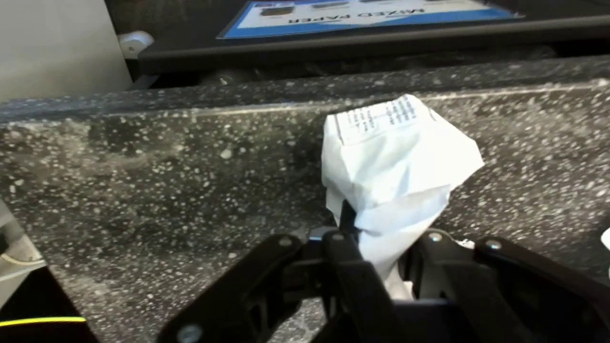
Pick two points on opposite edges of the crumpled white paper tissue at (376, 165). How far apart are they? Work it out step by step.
Real size ≈ 5.6 cm
Edges: (325, 122), (437, 217)
Apparent size = √((437 − 325)² + (217 − 122)²) = 147 px
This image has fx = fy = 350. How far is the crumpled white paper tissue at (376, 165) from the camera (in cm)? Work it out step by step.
Depth = focal length × real size ÷ apparent size = 350 × 5.6 ÷ 147 = 13.3 cm
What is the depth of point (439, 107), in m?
0.152
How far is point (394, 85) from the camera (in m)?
0.157
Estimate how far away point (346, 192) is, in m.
0.133
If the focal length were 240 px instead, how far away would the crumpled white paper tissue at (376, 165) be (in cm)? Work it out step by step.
Depth = focal length × real size ÷ apparent size = 240 × 5.6 ÷ 147 = 9.1 cm
